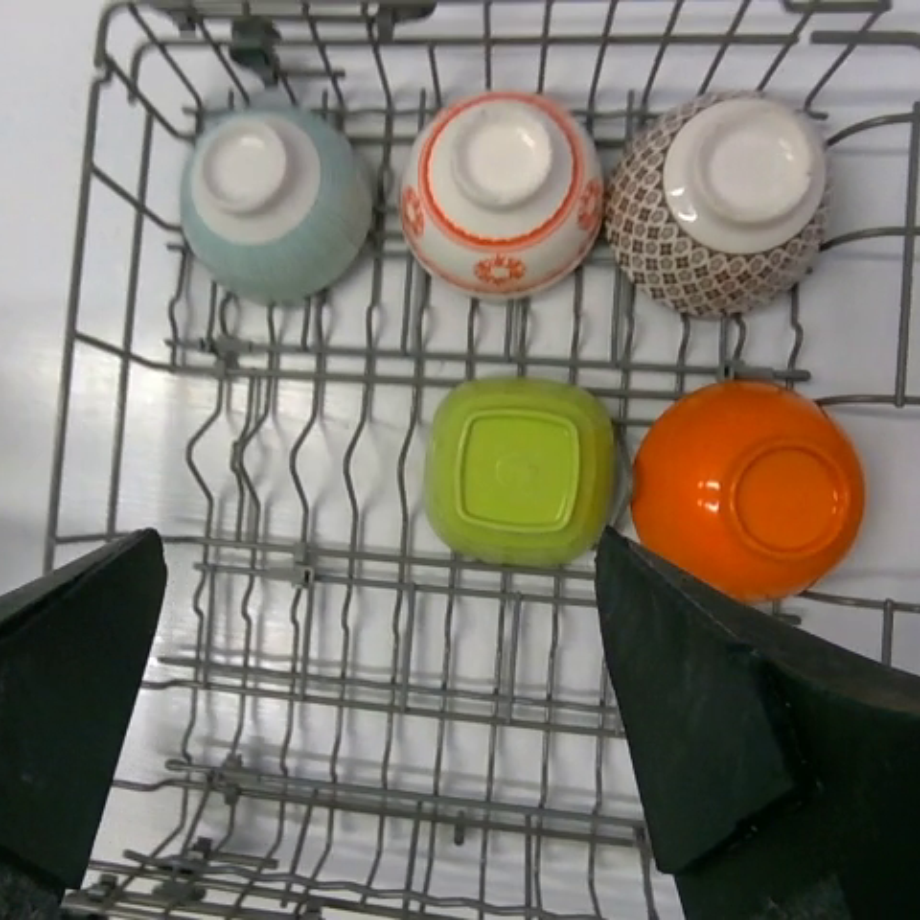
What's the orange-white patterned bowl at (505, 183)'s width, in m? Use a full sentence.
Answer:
The estimated width of the orange-white patterned bowl at (505, 183) is 0.104 m.
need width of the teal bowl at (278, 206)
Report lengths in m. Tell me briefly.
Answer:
For the teal bowl at (278, 206), the width is 0.103 m.
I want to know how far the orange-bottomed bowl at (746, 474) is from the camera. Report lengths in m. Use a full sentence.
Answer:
From the lens, the orange-bottomed bowl at (746, 474) is about 0.344 m away.
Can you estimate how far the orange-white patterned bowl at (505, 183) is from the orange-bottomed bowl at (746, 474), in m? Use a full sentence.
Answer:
The Euclidean distance from the orange-bottomed bowl at (746, 474) to the orange-white patterned bowl at (505, 183) measures 0.177 m.
